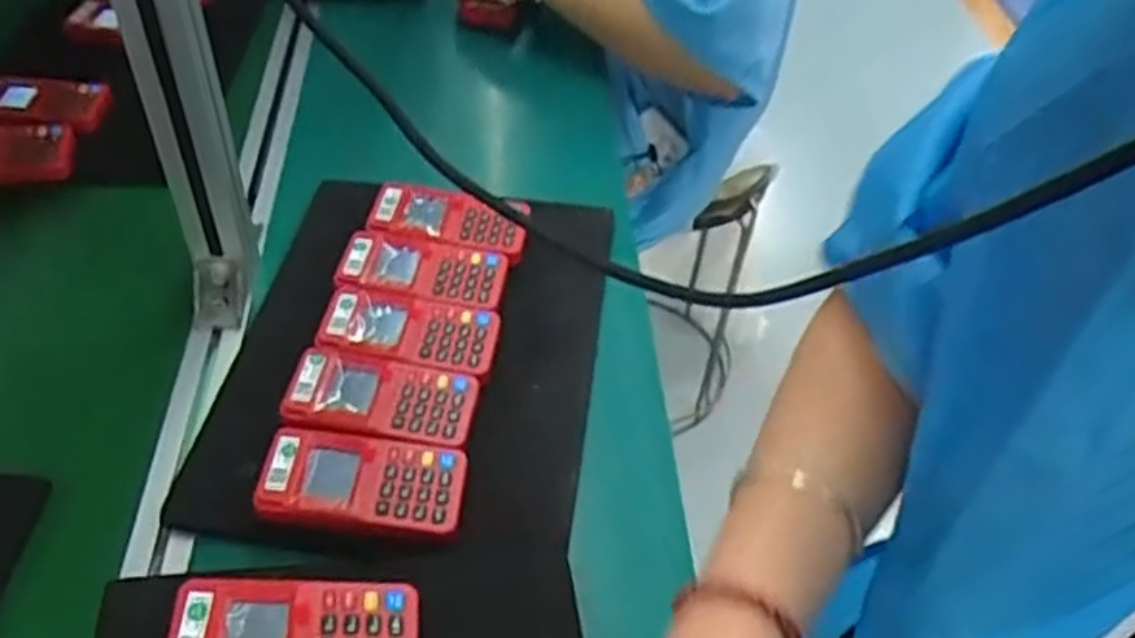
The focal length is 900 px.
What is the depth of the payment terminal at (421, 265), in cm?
65.0
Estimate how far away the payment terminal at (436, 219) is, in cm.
68.9
